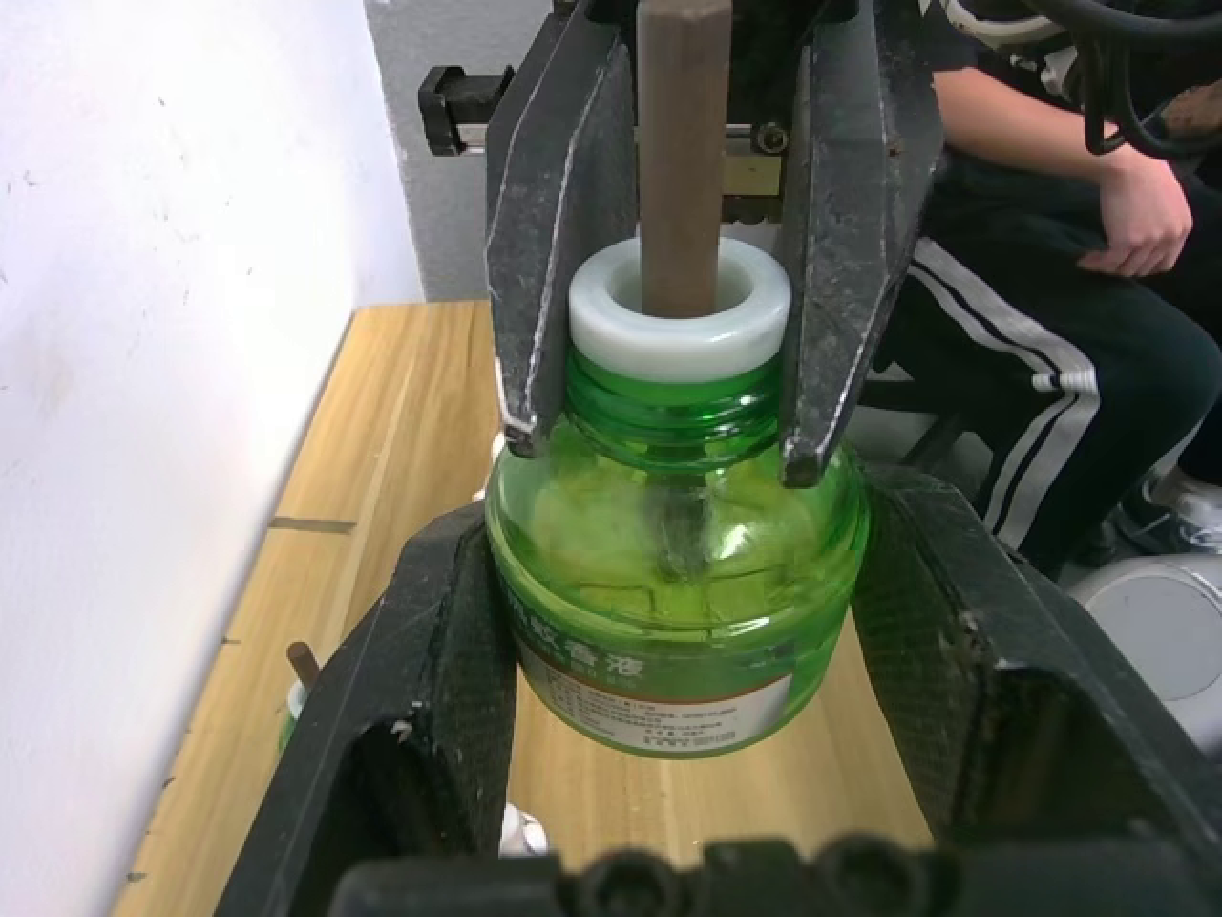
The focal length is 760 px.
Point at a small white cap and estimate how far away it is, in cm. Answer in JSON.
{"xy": [732, 342], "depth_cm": 6.2}
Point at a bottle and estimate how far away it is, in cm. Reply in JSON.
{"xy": [676, 583], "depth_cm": 7.1}
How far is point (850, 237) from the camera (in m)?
0.068
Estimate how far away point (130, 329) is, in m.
0.302
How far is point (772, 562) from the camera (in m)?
0.072
